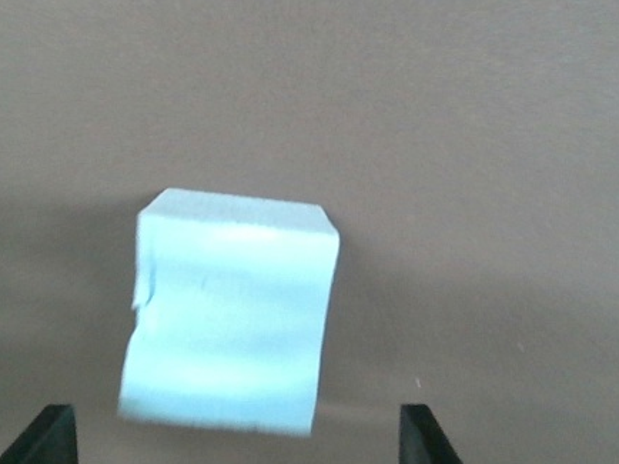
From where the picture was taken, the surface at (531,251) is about 22.3 cm away.
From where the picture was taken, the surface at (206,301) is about 15.3 cm away.
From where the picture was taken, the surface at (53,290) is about 20.1 cm away.
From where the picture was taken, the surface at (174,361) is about 15.4 cm away.
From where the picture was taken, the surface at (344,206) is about 20.9 cm away.
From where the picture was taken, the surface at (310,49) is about 19.7 cm away.
